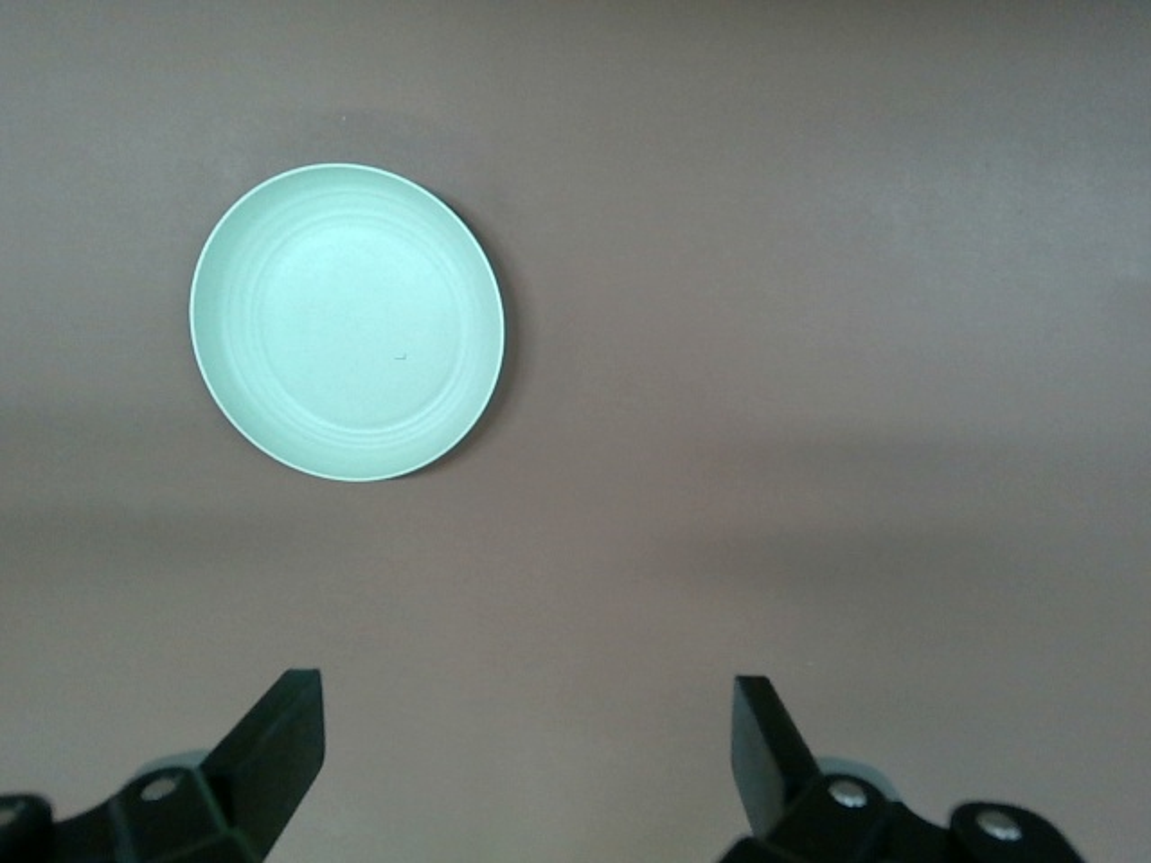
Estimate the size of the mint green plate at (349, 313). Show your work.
True size ≈ 22.7 cm
Opposite edges: (347, 164), (347, 479)
Size in the image = 479 - 164 = 315 px
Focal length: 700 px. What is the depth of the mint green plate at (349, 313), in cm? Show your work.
Depth = focal length · true size / size in the image = 700 · 22.7 / 315 = 50.4 cm
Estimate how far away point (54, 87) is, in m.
0.49
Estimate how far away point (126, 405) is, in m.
0.54
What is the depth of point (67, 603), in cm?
57.0
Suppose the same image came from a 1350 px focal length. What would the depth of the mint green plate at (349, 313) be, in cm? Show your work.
Depth = focal length · true size / size in the image = 1350 · 22.7 / 315 = 97.3 cm
